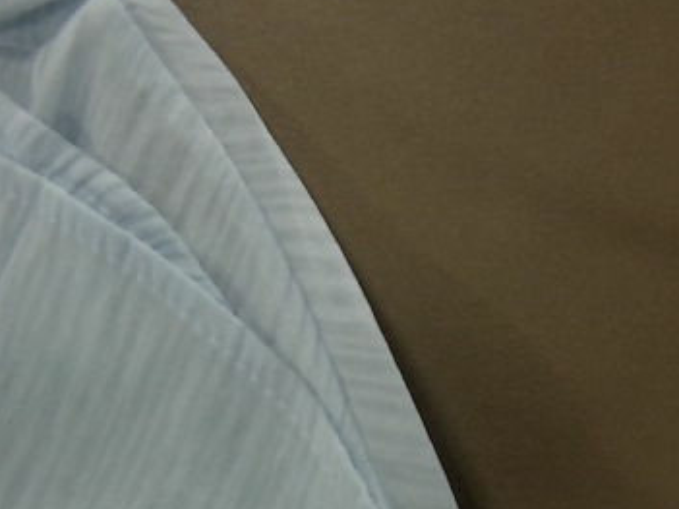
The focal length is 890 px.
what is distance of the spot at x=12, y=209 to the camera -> 18.0 cm
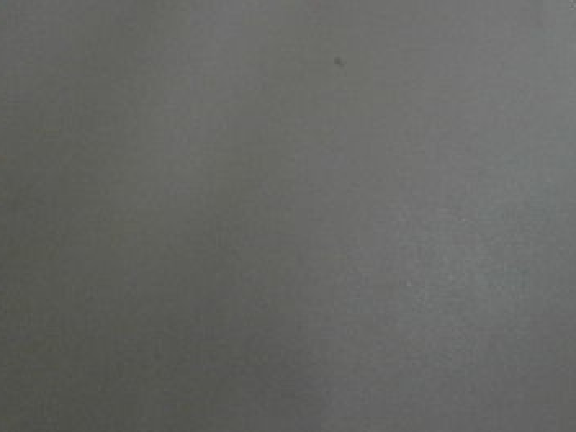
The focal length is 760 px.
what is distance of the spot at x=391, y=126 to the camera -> 28.4 cm
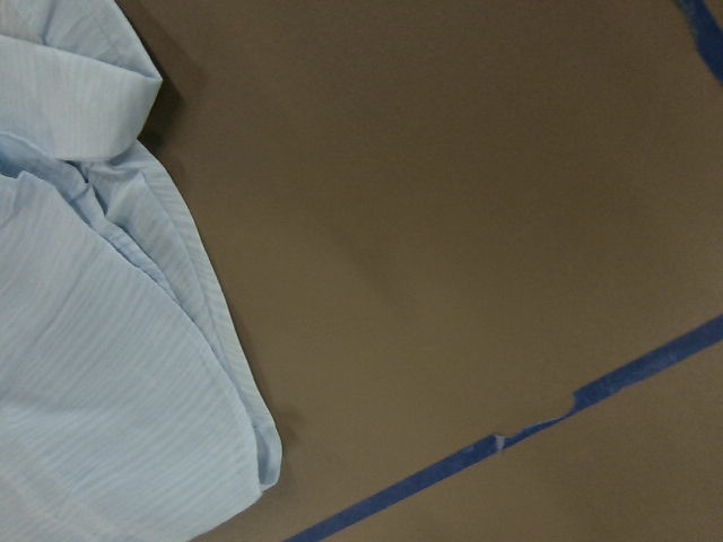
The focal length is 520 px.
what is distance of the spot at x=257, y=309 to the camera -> 26.7 cm
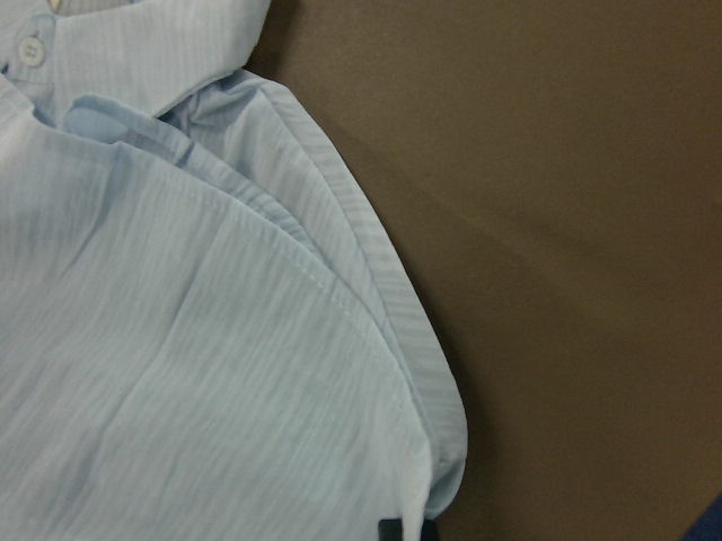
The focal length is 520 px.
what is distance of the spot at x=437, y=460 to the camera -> 15.7 cm
